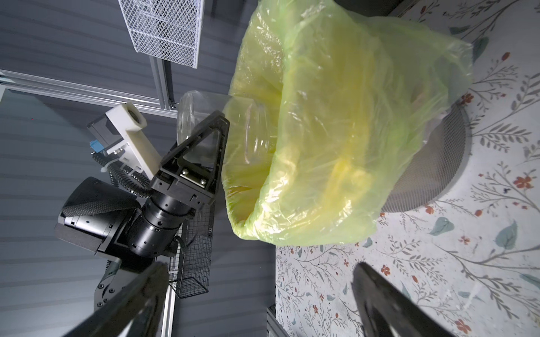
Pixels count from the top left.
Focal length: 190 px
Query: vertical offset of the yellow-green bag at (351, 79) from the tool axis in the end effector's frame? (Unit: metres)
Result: up 0.080
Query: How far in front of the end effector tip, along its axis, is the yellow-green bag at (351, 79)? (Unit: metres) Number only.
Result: 0.067
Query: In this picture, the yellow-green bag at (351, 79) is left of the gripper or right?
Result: right
